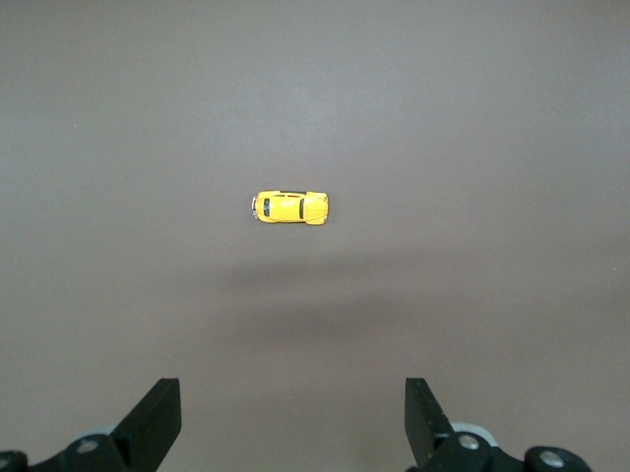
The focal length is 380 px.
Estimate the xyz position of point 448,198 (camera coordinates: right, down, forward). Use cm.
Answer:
(19.6, -6.3, 57.2)

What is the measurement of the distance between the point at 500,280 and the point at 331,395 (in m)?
0.328

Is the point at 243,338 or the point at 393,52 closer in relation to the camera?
the point at 393,52

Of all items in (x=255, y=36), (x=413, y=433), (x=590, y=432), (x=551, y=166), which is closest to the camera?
(x=413, y=433)

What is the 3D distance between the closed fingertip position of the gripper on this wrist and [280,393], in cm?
50.0

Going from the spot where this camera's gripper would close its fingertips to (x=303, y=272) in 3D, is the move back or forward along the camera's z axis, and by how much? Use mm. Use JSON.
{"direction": "forward", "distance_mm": 425}

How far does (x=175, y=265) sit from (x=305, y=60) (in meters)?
0.358

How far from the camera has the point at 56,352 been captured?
60.7cm

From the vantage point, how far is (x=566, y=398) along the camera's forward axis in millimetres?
632

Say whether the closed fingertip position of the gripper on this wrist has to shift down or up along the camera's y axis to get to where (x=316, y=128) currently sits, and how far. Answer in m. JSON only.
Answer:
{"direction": "up", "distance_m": 0.224}

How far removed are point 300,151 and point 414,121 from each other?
17.1 centimetres

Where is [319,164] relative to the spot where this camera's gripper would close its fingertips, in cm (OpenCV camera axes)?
(1.2, -17.3, 39.7)

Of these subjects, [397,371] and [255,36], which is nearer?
[255,36]

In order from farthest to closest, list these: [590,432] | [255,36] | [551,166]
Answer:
[590,432] > [551,166] > [255,36]

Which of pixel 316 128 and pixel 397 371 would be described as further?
pixel 397 371

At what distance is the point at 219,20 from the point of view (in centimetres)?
52.4

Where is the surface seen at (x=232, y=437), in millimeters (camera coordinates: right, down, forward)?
(-143, 331, 636)

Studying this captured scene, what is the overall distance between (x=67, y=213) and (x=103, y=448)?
1.877 ft

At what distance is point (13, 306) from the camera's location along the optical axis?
0.592m

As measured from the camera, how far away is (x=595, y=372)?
62.5 centimetres

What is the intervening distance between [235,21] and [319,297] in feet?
1.366

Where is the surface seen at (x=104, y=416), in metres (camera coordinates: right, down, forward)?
(-0.354, 0.293, 0.627)

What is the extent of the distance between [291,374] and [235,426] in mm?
134

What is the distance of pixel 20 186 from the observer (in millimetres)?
560

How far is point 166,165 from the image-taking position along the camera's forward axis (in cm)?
55.8

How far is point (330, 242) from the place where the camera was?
1.909ft

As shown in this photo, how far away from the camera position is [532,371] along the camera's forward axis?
0.623m
